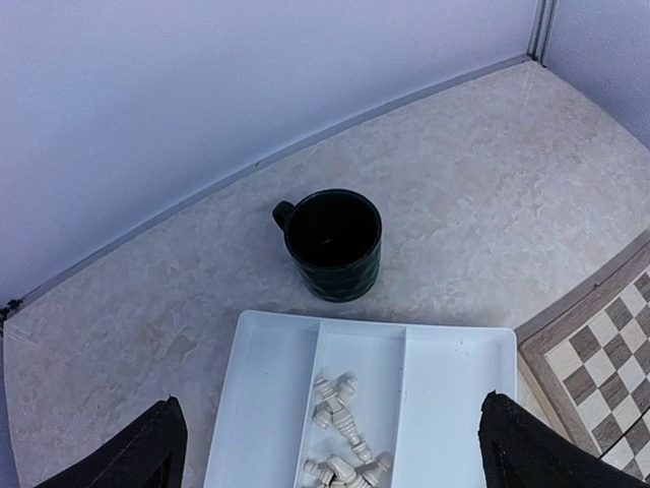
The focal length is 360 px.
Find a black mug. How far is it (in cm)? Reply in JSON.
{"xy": [332, 229], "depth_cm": 37.7}
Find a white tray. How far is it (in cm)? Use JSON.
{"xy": [425, 376], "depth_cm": 31.8}
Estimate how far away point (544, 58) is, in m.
0.618
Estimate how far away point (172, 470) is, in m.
0.083
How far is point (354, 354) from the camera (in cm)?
34.1
